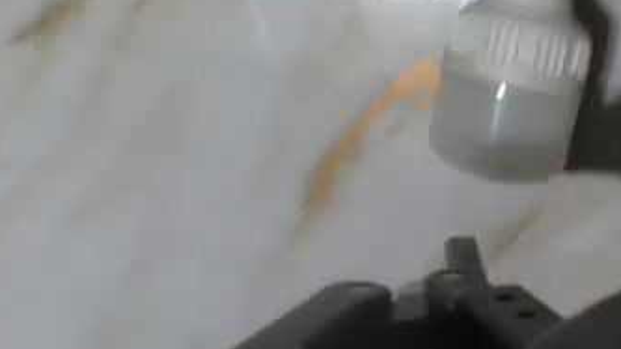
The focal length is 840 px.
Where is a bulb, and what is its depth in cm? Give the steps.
Position in the image: (517, 55)
Endpoints: (445, 61), (583, 95)
Size in pixels = √((583 - 445)² + (95 - 61)²) = 142 px
Actual size ≈ 4.7 cm
Distance from the camera = focal length · actual size / size in pixels = 840 · 4.7 / 142 = 27.8 cm
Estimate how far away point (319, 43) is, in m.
0.38
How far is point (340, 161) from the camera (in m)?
0.38
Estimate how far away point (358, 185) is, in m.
0.38
